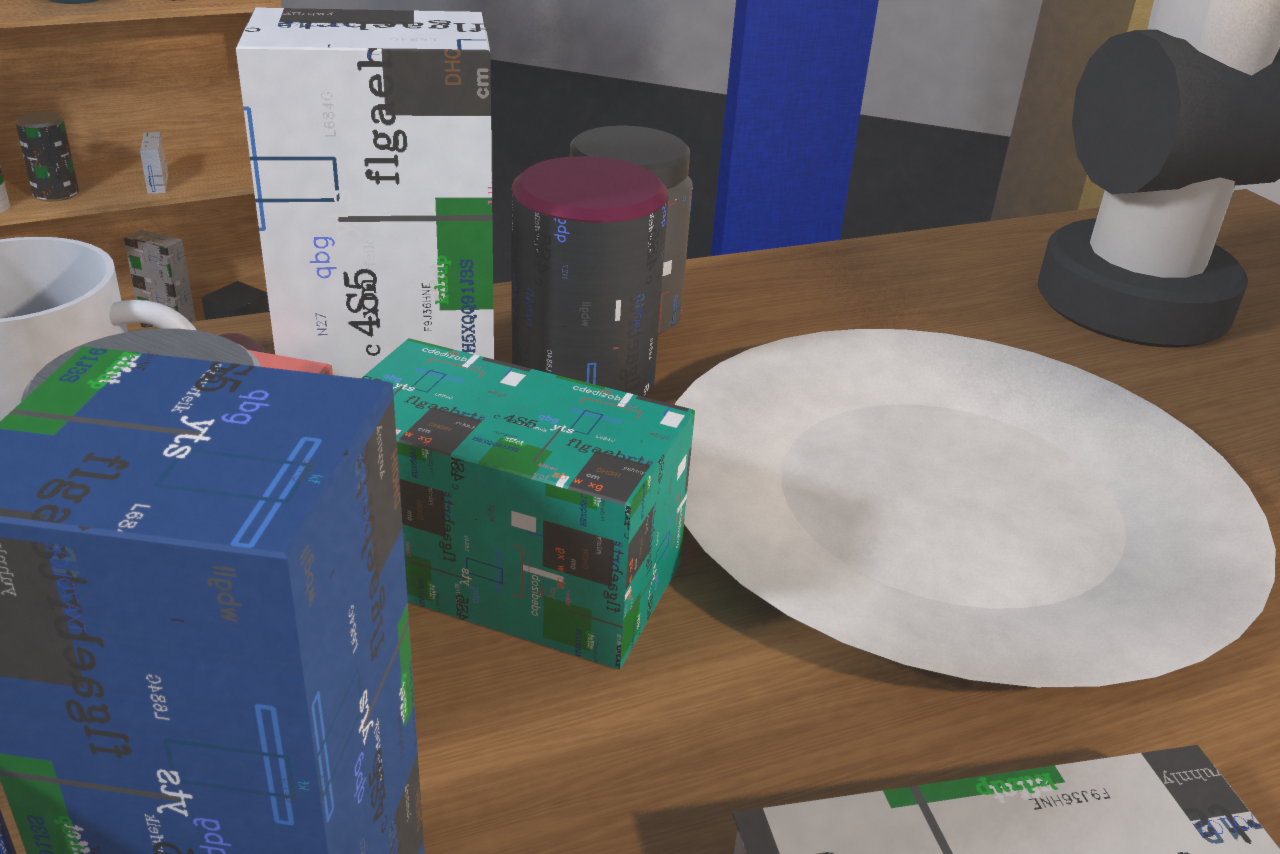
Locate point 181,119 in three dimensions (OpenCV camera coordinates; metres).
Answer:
(-0.775, -0.520, 1.977)

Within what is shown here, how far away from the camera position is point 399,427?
42.5 cm

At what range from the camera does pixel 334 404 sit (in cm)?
24.4

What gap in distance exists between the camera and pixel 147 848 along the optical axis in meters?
0.25

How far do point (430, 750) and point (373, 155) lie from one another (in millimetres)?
242

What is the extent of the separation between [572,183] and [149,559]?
1.214 ft

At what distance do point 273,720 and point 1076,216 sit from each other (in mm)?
757

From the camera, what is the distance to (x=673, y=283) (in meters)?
0.64

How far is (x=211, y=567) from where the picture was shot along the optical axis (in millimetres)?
207

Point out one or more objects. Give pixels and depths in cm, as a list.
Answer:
- box [371, 179]: 49.1 cm

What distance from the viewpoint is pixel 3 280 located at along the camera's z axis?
1.756 ft

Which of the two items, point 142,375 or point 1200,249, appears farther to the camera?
point 1200,249

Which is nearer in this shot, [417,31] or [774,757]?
[774,757]

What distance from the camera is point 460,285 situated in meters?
0.52

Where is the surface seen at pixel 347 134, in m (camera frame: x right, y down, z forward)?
(-0.120, -0.120, 0.479)

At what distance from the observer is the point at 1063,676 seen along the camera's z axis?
16.67 inches

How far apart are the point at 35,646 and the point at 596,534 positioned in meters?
0.21

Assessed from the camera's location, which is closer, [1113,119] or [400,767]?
[400,767]
